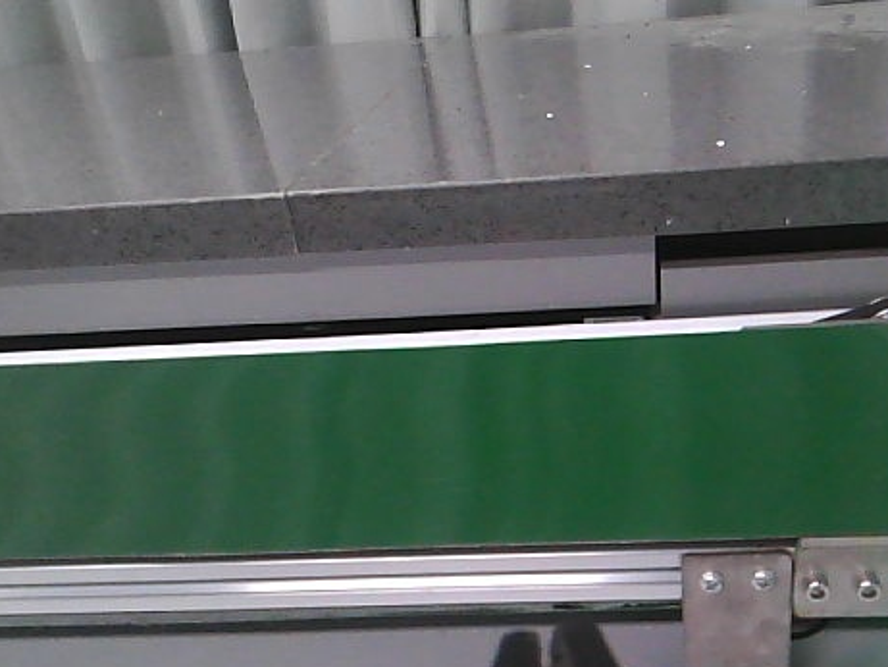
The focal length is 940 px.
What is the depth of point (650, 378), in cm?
37.9
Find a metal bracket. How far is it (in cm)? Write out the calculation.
Location: (736, 592)
Endpoints: (684, 633), (788, 633)
Span in pixels = 788 − 684 = 104 px
True span ≈ 3.2 cm
Distance = focal length × true span / span in pixels = 940 × 3.2 / 104 = 28.9 cm
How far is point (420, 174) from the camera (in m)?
0.567
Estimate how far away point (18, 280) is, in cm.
60.1
